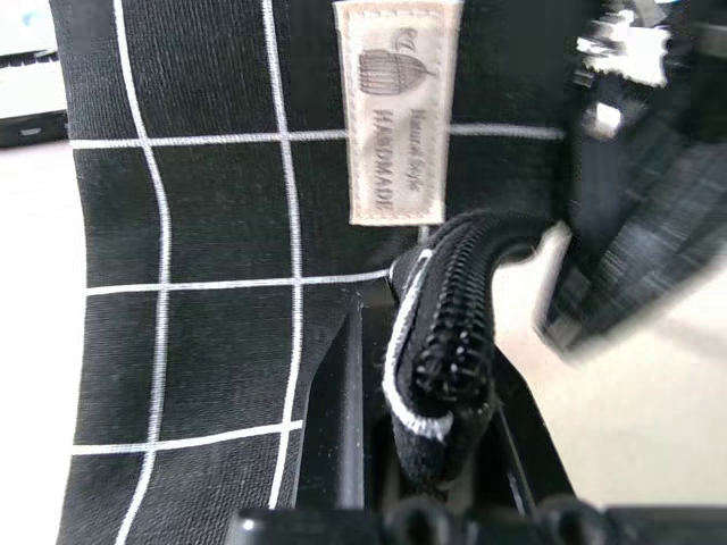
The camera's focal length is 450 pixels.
Operator: Give me the depth of the grid pouch seen at (194, 227).
1. 471 mm
2. 66 mm
3. 244 mm
4. 127 mm
Robot: 4
Operator: does the spot at pixel (600, 288) sit further than 66 mm away from the lens
1. No
2. Yes
Robot: 2
Operator: which is deeper the spot at pixel (458, 281) or the spot at pixel (60, 522)
1. the spot at pixel (60, 522)
2. the spot at pixel (458, 281)
Robot: 1
Operator: Work out whether the spot at pixel (709, 108) or the spot at pixel (247, 340) is the more distant one.
1. the spot at pixel (247, 340)
2. the spot at pixel (709, 108)
Robot: 1
